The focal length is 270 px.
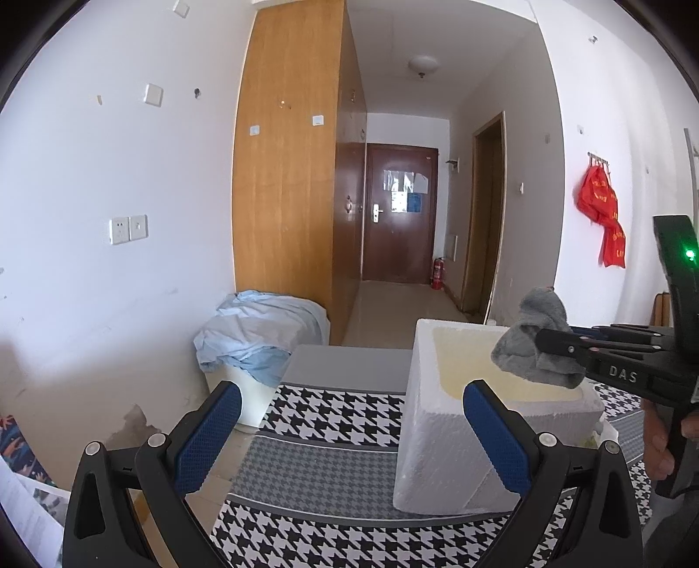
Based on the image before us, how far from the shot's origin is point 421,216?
3.628m

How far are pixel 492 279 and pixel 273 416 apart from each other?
2.255 meters

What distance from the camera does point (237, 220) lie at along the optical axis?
1377 mm

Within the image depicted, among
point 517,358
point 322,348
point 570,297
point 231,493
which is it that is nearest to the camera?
point 517,358

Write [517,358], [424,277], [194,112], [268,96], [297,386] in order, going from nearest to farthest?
[517,358], [297,386], [194,112], [268,96], [424,277]

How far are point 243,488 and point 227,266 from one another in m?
1.357

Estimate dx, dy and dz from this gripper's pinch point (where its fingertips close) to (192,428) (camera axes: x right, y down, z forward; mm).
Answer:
(-52, 6, -60)

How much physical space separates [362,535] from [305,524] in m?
0.061

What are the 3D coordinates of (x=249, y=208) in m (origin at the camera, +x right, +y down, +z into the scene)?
(-0.567, -0.534, 1.350)

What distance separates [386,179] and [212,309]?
10.226ft

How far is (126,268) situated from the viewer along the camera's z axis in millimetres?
682

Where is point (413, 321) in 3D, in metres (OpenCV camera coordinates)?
(0.609, 0.168, 2.614)

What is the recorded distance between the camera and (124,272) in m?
0.674

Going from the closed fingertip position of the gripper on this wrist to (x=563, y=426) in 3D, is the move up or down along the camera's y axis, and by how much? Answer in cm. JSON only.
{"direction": "down", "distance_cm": 6.4}

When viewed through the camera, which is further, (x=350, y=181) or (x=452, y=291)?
(x=452, y=291)

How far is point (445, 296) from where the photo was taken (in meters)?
3.437

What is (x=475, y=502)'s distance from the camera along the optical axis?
19.5 cm

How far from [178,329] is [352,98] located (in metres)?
1.961

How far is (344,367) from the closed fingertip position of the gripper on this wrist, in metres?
0.394

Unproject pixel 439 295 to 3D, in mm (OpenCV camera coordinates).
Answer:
(1161, -116, 3428)

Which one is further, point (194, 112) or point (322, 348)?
point (194, 112)

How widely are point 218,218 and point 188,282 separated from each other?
396 millimetres

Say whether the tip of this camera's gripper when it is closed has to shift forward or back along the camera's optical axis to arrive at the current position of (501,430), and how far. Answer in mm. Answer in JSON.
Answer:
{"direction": "back", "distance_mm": 56}

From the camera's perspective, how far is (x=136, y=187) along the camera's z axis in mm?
654

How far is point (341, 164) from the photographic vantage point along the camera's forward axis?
144.8cm

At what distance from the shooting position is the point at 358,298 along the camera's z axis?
10.465 ft

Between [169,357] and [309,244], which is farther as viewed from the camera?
[309,244]
